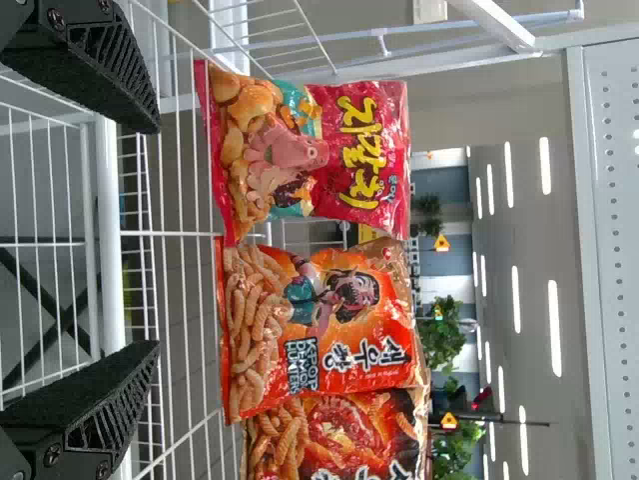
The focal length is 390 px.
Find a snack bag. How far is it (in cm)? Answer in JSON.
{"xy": [320, 150], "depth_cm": 36.6}
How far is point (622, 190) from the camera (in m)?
0.388
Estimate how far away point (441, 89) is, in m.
1.410
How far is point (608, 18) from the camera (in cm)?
122.6
